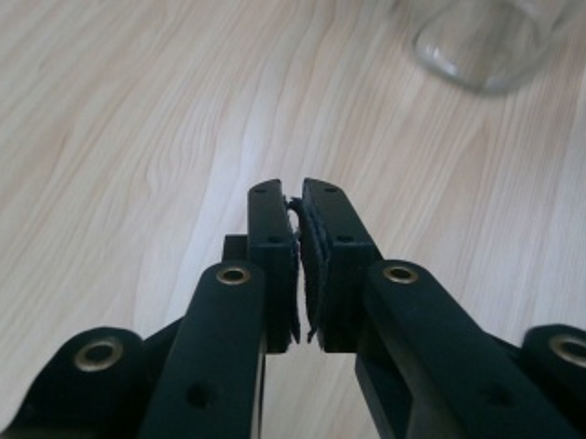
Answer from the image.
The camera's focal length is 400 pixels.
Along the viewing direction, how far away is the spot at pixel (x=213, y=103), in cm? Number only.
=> 24.1
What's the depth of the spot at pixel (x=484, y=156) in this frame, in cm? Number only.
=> 20.7
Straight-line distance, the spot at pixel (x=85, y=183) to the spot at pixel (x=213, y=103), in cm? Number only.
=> 9.0
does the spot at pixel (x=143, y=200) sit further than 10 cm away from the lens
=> Yes.
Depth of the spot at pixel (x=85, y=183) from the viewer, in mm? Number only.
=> 223
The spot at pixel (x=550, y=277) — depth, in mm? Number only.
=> 177
